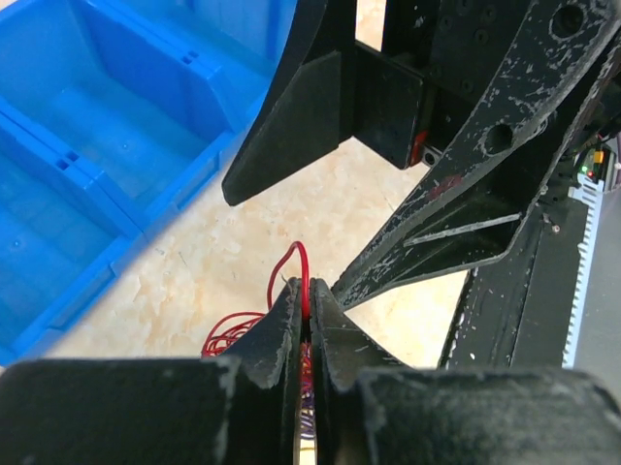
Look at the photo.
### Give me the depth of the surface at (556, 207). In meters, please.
about 0.517 meters

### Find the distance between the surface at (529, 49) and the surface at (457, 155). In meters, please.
about 0.033 meters

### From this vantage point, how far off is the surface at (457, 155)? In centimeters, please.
about 12.9 centimeters

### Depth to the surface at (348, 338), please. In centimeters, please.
about 9.1 centimeters

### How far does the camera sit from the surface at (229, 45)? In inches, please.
about 22.0 inches

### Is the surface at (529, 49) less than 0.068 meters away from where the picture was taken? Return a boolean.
false

